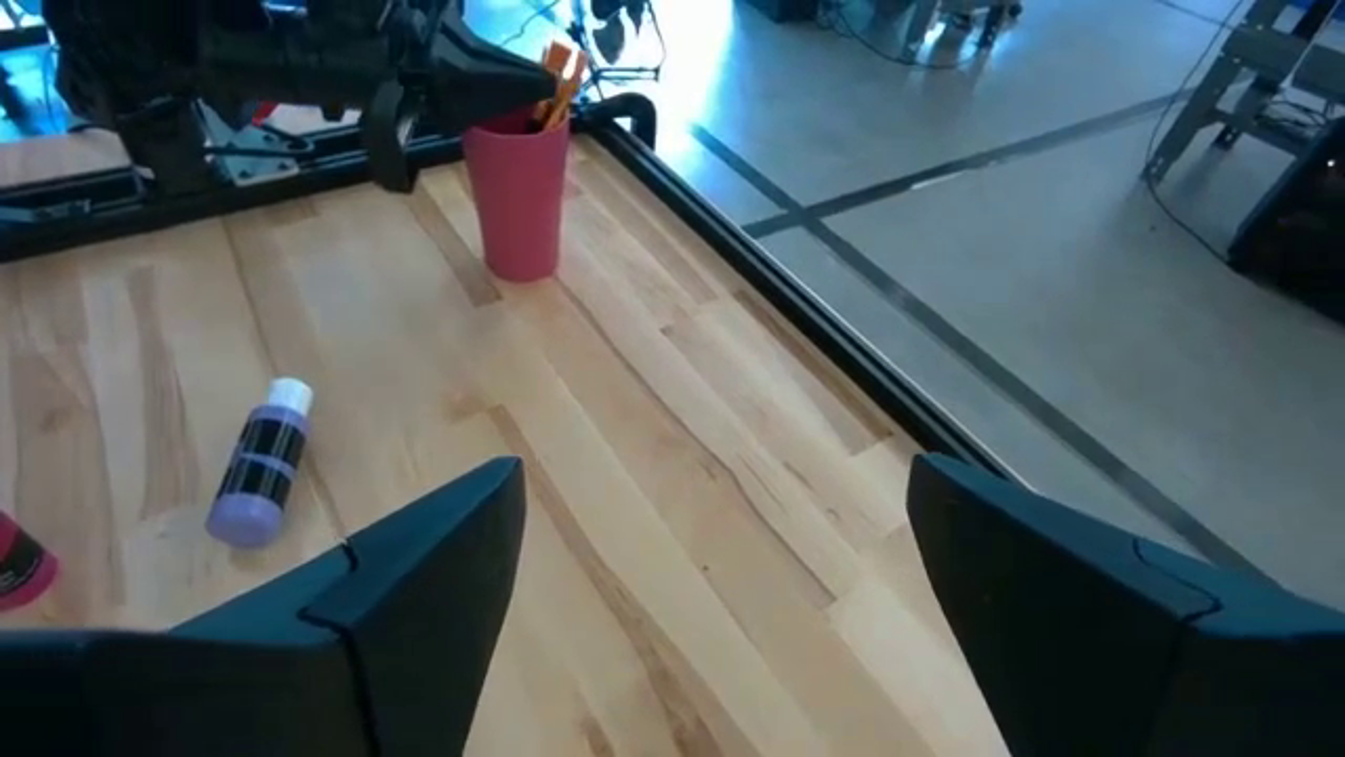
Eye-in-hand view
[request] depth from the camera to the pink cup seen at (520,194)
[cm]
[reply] 47.7
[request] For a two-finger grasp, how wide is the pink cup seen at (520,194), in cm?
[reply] 6.2
